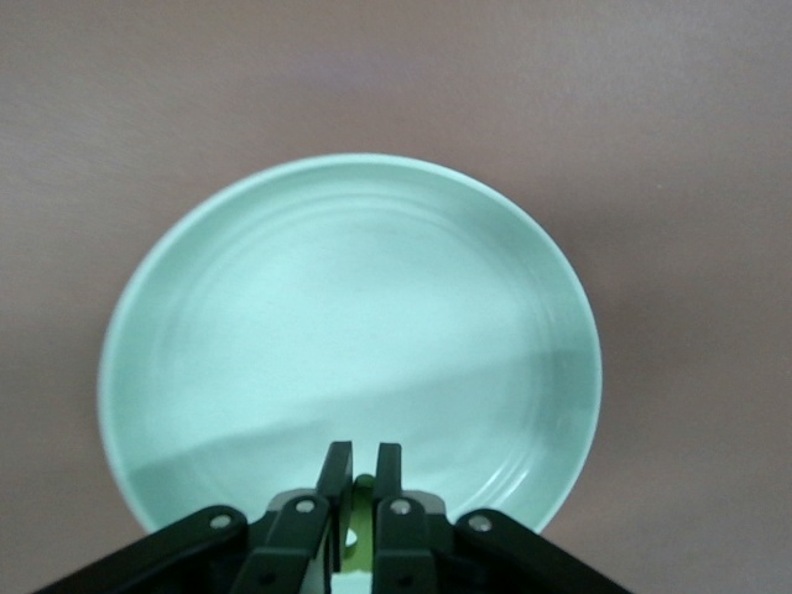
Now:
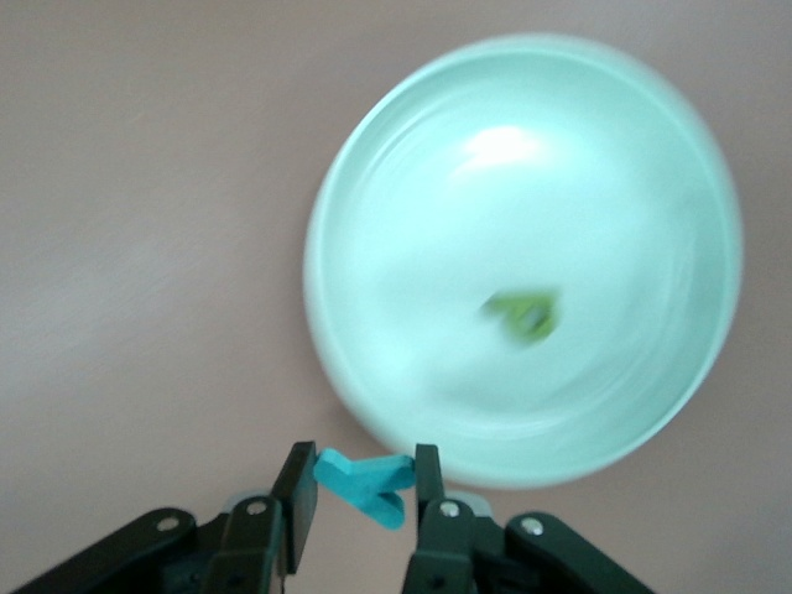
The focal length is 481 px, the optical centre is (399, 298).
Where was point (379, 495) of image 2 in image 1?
moved
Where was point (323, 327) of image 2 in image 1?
[114, 418]
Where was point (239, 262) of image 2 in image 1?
[49, 307]
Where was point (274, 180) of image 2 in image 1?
[109, 225]
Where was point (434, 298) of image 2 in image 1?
[264, 402]
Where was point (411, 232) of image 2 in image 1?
[253, 327]
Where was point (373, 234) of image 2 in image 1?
[205, 322]
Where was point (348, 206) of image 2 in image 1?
[178, 288]
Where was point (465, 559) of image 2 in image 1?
on the gripper
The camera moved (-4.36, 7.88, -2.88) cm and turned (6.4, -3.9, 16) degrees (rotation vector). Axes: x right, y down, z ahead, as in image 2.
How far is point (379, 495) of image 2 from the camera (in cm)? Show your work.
Same point in image 1: it moved, so can't triangulate
Estimated depth ≈ 15.3 cm
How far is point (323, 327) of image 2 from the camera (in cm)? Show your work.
Same point in image 1: (114, 418)
Lens distortion: small
Without the rotation = (114, 418) rotated by (-6.4, 3.9, -16) degrees = (196, 542)
Parallax in y = 542 − 327 = 215 px
Pixels from centre = 542 − 298 = 244 px
Depth = (focal length × move down − pixels from centre × move ahead) / parallax = (481 × 7.88 − 244 × (-2.88)) / 215 = (3790.28 − (-702.72)) / 215 = 4493 / 215 = 20.9 cm
